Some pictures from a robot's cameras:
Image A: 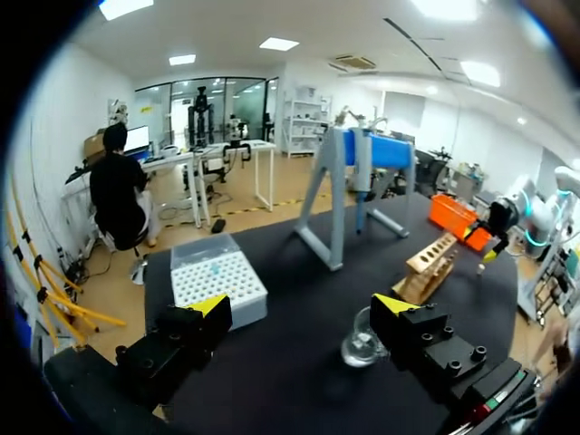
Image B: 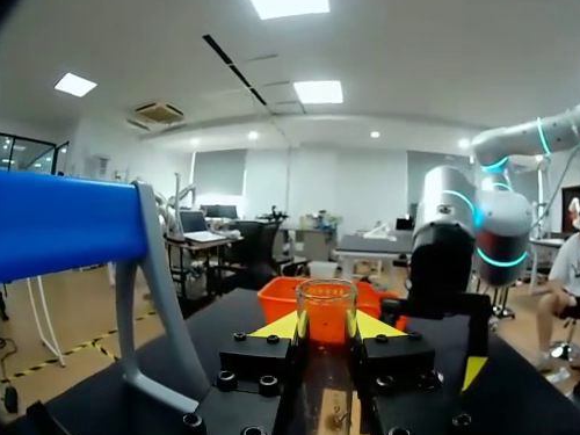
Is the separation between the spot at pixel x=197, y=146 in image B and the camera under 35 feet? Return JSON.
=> {"answer": true}
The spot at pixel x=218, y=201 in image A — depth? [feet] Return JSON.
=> {"answer_ft": 7.5}
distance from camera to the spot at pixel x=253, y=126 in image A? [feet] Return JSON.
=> {"answer_ft": 16.8}
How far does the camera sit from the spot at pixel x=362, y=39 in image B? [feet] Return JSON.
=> {"answer_ft": 5.9}
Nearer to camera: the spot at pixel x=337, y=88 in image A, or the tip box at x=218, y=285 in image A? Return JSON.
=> {"answer": "tip box at x=218, y=285 in image A"}
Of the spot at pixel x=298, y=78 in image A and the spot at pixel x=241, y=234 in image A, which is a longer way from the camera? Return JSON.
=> {"answer": "spot at pixel x=298, y=78 in image A"}
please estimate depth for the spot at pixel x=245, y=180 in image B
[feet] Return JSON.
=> {"answer_ft": 17.7}
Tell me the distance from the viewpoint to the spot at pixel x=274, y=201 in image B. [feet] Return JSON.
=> {"answer_ft": 17.3}
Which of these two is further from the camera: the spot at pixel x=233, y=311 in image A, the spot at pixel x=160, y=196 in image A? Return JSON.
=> {"answer": "spot at pixel x=160, y=196 in image A"}
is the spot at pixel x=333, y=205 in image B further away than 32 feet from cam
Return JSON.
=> {"answer": false}
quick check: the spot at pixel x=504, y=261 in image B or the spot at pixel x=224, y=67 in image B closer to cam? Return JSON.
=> {"answer": "spot at pixel x=504, y=261 in image B"}
